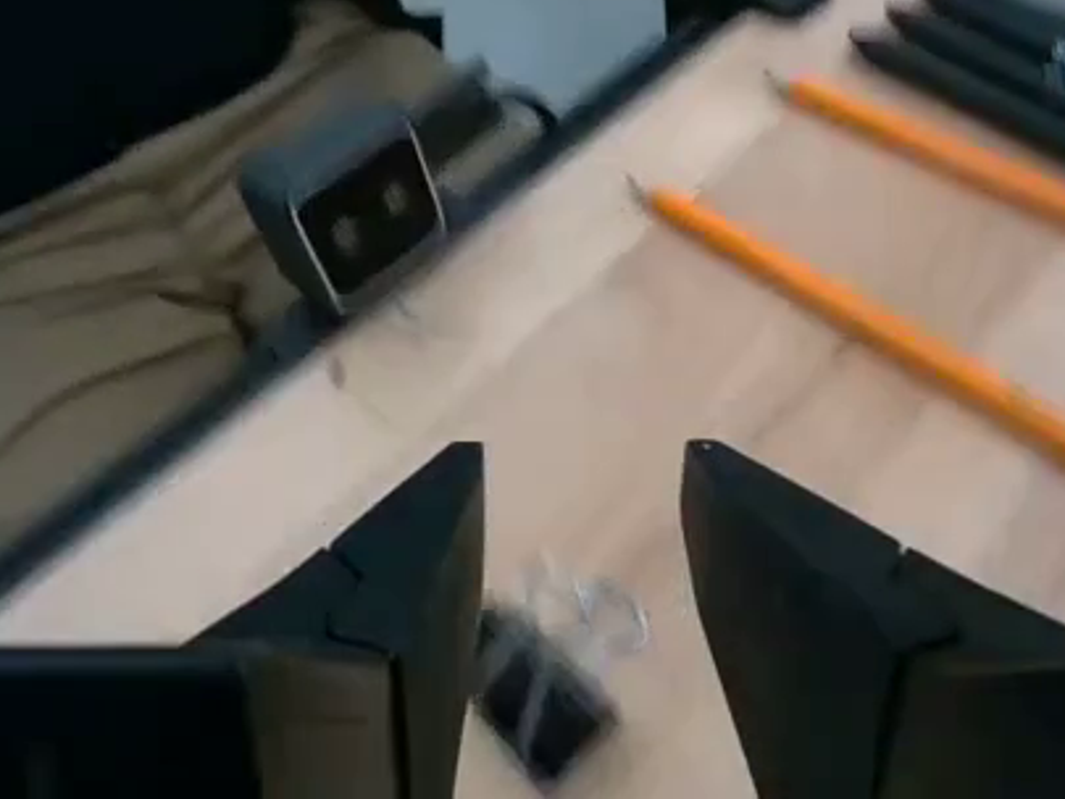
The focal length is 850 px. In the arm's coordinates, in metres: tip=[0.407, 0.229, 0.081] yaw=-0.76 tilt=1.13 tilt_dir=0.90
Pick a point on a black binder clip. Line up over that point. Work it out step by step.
Black binder clip: pixel (543, 692)
Going straight down, the gripper lands at: (622, 700)
Error right in the image ≈ -0.015 m
Error up in the image ≈ 0.001 m
Image right, in the arm's axes = (cos(yaw), sin(yaw)) = (cos(-0.76), sin(-0.76)) = (0.725, -0.689)
Image up, in the arm's axes = (-sin(yaw), cos(yaw)) = (0.689, 0.725)
Move = error right × image right + error up × image up = -0.015 × (0.725, -0.689) + 0.001 × (0.689, 0.725) = (-0.010, 0.011) m
New position = tip + move = (0.407, 0.229) + (-0.010, 0.011) = (0.397, 0.240) m
Distance to move = √((-0.010)² + 0.011²) = 0.015 m
Already lined up (within 0.02 m)? 0.015 < 0.02, so yes
